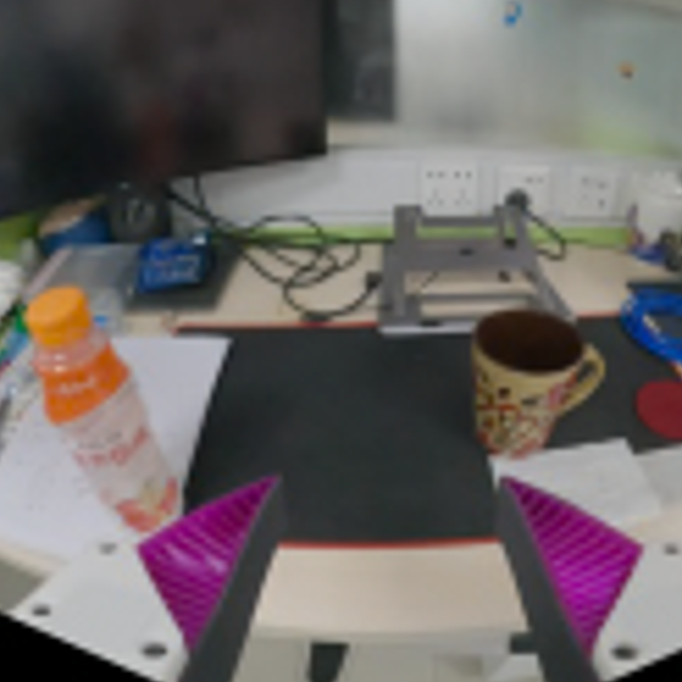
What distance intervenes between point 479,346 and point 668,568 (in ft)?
1.01

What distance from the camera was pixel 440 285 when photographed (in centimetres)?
61.7

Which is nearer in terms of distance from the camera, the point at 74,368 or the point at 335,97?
the point at 74,368

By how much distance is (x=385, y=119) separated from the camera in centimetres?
64.8

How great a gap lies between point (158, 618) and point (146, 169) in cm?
60.3

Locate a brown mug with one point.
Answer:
[535,374]

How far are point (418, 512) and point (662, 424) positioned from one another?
0.25 meters

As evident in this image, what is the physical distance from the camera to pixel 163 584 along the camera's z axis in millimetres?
90

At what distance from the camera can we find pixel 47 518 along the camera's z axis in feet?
1.12

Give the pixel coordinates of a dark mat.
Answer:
[341,435]

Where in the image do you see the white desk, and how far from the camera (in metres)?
(457, 596), 0.291 metres

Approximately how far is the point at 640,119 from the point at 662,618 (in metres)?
0.78

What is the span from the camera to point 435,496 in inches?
14.26

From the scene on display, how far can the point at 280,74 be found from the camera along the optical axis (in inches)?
21.22

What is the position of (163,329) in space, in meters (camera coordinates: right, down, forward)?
(-0.221, -0.010, 0.575)

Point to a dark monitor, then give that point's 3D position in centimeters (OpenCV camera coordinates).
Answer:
(130, 74), at (-26.8, -31.5, 48.7)

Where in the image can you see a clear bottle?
(102,418)

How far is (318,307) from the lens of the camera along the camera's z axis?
1.956 ft

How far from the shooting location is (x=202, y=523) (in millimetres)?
116

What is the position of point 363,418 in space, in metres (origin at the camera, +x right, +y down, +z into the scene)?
(0.019, 0.071, 0.439)

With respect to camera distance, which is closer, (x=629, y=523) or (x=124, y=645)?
(x=124, y=645)

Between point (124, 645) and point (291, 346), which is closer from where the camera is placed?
point (124, 645)
